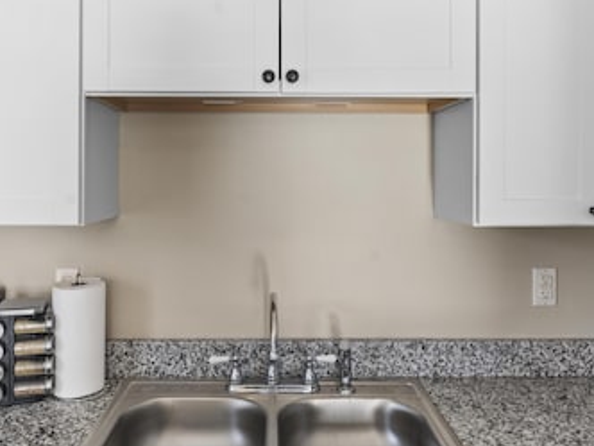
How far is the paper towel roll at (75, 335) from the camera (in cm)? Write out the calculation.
Endpoints: (79, 275), (79, 399)
True span ≈ 33.6 cm
Span in the image = 399 - 275 = 124 px
Focal length ≈ 590 px
Depth = focal length × true span / span in the image = 590 × 33.6 / 124 = 159.9 cm
